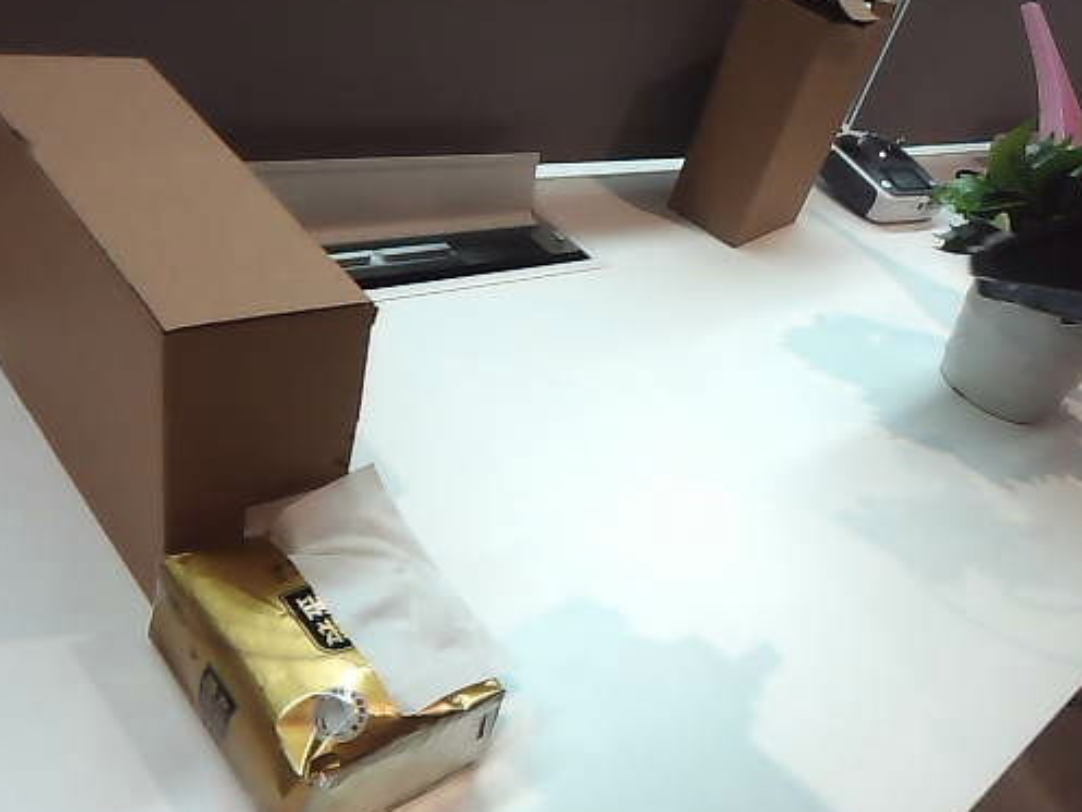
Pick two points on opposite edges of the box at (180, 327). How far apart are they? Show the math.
Physical size ≈ 25.3 cm
Opposite edges: (9, 57), (286, 493)
Apparent size = √((286 − 9)² + (493 − 57)²) = 517 px
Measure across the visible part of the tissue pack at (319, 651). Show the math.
Physical size ≈ 13.8 cm
Opposite edges: (250, 541), (411, 798)
Apparent size = √((411 − 250)² + (798 − 541)²) = 303 px
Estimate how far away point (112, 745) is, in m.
0.428
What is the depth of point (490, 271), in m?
0.855
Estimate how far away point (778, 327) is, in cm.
96.3
